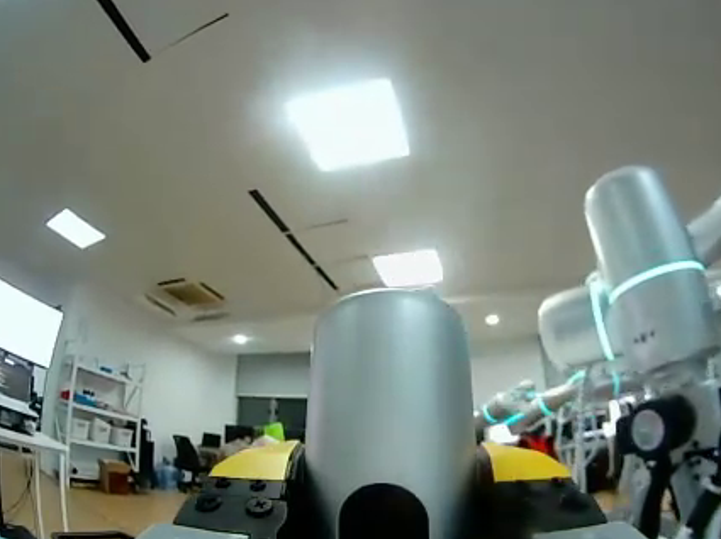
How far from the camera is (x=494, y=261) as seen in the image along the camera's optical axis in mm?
3373

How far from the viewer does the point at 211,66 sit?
5.270ft

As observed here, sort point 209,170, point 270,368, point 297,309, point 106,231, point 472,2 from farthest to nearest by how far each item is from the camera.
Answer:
point 270,368, point 297,309, point 106,231, point 209,170, point 472,2

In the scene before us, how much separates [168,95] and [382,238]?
206.3cm

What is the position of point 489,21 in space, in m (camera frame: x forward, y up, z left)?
(1.370, 1.236, -0.587)

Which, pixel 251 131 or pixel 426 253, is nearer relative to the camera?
pixel 251 131

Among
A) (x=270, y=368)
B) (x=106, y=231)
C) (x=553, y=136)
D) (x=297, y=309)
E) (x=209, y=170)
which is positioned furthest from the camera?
(x=270, y=368)

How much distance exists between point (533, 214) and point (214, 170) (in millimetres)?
2484

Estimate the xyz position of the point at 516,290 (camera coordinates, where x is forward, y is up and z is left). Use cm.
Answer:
(388.4, -23.3, -180.0)

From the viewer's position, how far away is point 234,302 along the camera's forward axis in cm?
426.5

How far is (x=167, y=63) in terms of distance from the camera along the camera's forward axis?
1.527 m

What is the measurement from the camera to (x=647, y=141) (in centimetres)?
180.8

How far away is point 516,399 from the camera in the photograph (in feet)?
4.995

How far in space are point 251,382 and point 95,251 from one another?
11.547 ft

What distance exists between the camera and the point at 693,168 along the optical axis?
6.127ft

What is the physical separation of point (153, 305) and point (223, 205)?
268.2 cm

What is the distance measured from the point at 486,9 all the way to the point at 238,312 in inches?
170.53

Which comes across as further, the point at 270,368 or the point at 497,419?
the point at 270,368

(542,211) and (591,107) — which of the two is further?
(542,211)

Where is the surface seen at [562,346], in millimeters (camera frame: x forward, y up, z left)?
(382, -93, -245)

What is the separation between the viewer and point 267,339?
211.74 inches

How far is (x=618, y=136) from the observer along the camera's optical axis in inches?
72.78

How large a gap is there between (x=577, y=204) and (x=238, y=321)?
4362mm
